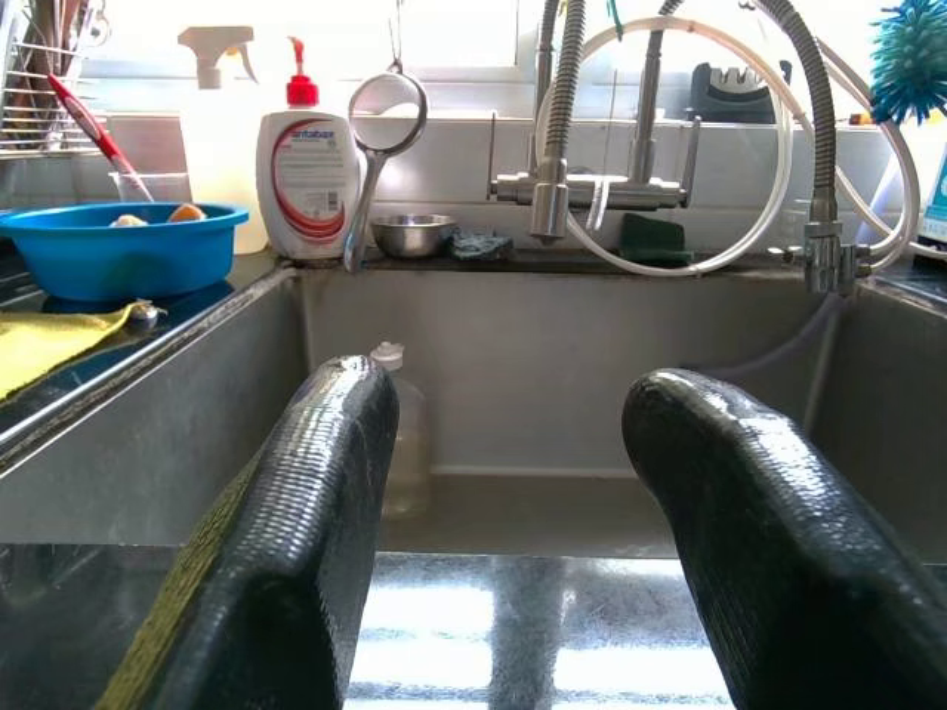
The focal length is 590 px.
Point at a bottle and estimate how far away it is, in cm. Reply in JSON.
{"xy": [307, 156], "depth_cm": 53.2}
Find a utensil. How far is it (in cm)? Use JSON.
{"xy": [403, 235], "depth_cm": 55.5}
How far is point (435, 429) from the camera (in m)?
0.621
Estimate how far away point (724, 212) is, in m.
0.587
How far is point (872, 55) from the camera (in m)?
0.429
